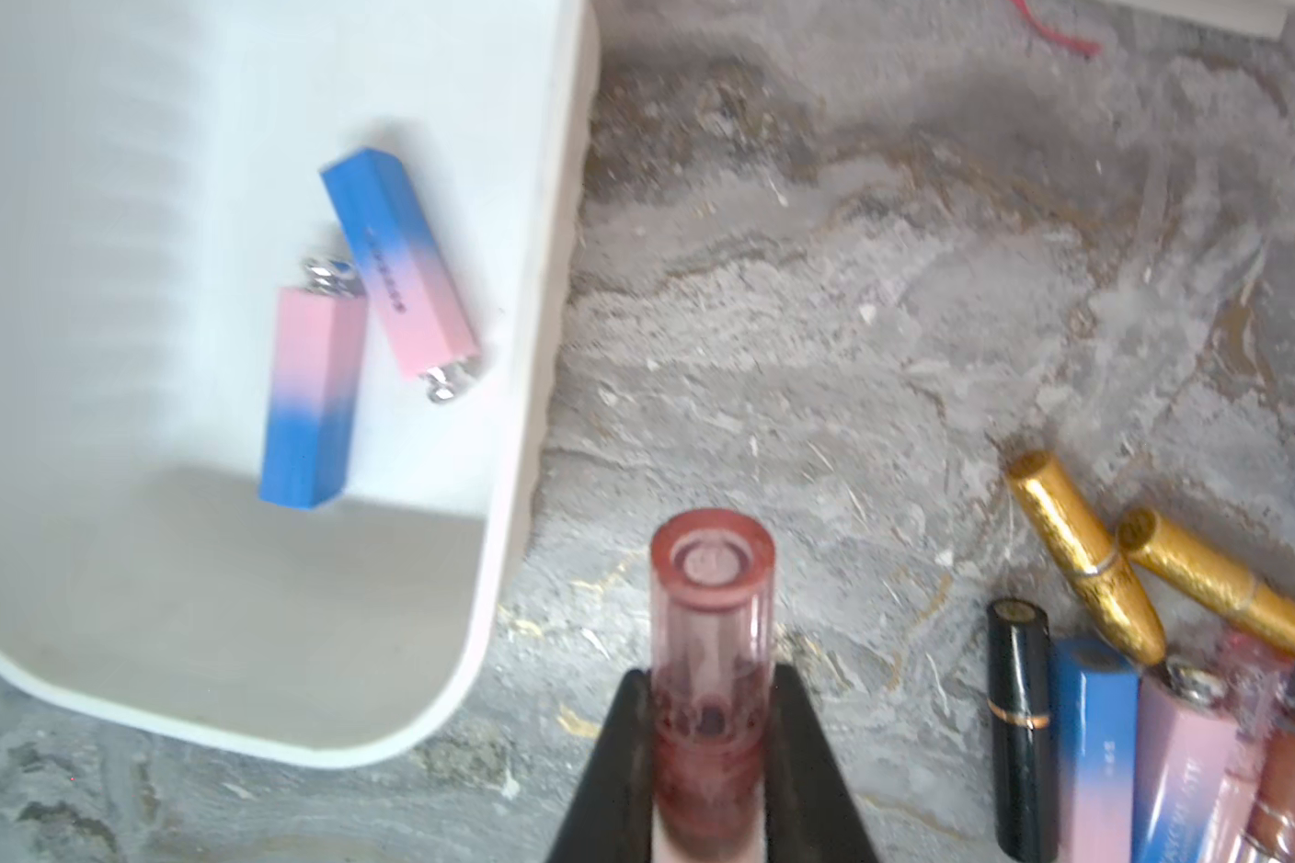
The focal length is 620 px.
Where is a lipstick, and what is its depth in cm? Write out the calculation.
Location: (1100, 575)
Edges: (1024, 456), (1156, 664)
Apparent span = sqrt((1156 - 1024)^2 + (664 - 456)^2) = 246 px
True span ≈ 7.7 cm
Distance from the camera = focal length * true span / apparent span = 620 * 7.7 / 246 = 19.4 cm
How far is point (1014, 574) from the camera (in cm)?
22.1
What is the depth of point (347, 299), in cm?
21.1
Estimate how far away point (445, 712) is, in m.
0.166
